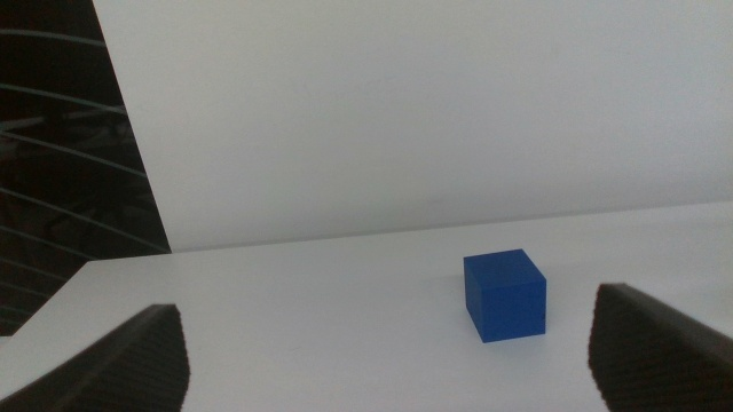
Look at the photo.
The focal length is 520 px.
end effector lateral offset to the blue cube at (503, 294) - Right by 0.10 meters.
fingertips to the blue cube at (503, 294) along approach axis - 0.24 meters.
